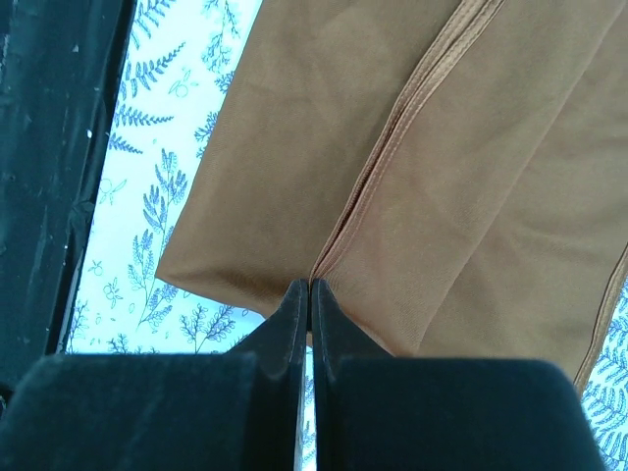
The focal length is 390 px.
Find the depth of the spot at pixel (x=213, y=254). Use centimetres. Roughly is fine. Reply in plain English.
Roughly 22 centimetres.
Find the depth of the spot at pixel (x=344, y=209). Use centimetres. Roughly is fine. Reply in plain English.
Roughly 21 centimetres.
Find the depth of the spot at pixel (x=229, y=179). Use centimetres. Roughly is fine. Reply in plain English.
Roughly 22 centimetres.
